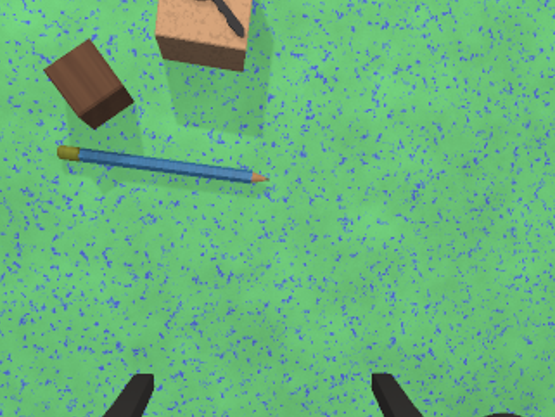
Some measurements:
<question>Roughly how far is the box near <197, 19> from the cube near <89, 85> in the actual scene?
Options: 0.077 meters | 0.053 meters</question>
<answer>0.077 meters</answer>
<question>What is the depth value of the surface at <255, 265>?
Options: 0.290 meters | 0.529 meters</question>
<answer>0.290 meters</answer>
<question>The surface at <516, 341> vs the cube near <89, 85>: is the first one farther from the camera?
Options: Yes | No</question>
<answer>Yes</answer>
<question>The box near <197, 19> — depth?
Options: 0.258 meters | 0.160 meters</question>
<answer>0.258 meters</answer>
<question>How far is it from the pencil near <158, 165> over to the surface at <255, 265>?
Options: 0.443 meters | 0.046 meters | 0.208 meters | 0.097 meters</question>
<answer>0.097 meters</answer>
